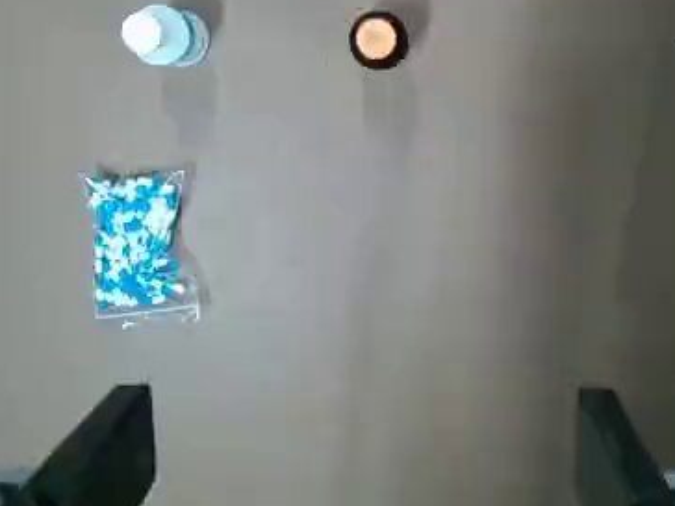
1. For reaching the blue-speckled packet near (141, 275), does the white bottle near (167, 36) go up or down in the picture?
down
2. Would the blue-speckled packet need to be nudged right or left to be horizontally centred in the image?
right
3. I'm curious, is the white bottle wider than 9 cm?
no
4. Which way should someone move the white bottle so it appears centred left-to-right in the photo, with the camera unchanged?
right
